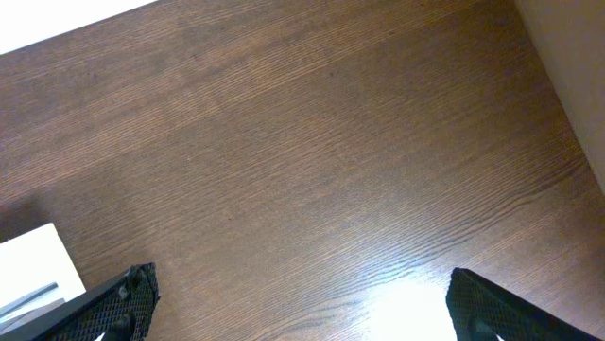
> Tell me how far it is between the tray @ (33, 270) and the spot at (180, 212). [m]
About 0.152m
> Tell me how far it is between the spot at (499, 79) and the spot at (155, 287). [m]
About 0.467m
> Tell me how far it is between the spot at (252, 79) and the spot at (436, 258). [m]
About 0.312m
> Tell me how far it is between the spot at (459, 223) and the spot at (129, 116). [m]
About 0.416m
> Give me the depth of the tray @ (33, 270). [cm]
About 31.0cm
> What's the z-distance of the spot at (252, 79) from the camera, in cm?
About 36.3cm
